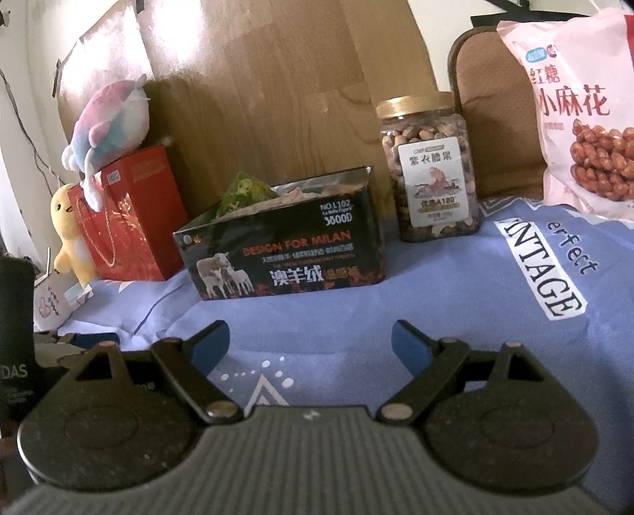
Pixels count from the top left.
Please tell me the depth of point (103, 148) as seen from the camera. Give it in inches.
~13.0 inches
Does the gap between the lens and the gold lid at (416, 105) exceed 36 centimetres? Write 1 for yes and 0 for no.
0
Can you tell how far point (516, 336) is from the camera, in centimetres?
~14.1 centimetres
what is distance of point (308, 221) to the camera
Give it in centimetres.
~24.0 centimetres
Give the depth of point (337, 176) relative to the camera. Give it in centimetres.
~34.0 centimetres
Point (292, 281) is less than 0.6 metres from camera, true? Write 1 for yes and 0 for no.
1
